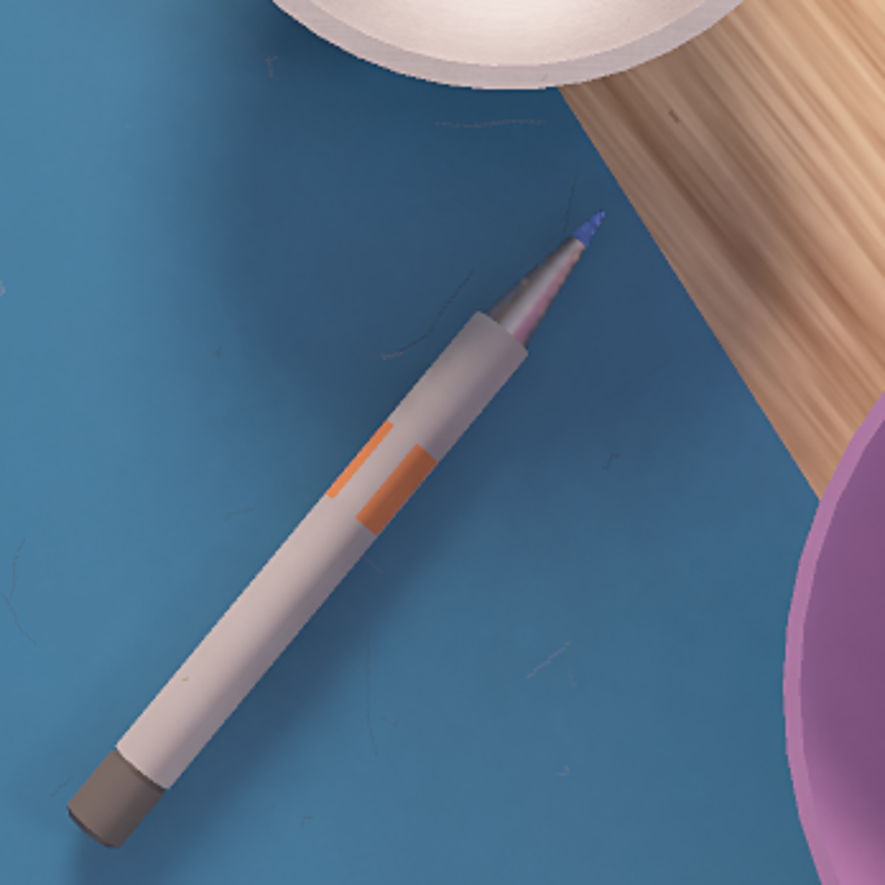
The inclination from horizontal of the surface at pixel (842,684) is 62 deg.
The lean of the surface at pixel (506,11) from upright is 49 deg.
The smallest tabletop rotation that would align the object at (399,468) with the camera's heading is 35 deg.
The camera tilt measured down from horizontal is 84 deg.
